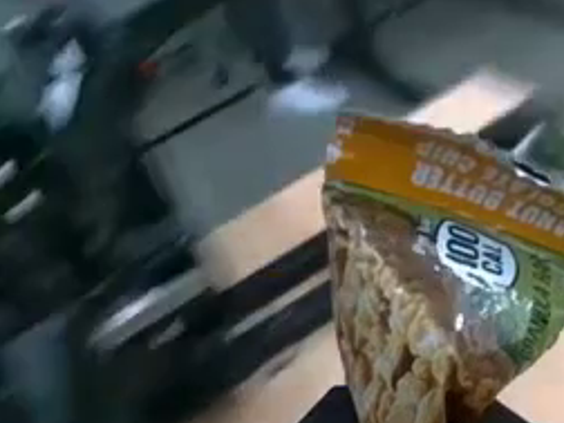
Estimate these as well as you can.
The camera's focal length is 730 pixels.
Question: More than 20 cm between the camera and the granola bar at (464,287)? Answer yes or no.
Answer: no

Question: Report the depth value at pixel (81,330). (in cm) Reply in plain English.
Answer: That's 28.9 cm.

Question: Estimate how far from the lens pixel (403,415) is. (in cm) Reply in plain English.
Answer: 8.6 cm.

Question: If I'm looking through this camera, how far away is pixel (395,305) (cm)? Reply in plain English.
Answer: That's 9.0 cm.

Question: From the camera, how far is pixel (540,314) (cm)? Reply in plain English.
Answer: 9.1 cm.

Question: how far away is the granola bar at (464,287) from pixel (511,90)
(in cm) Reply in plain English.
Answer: I'd say 61.3 cm.

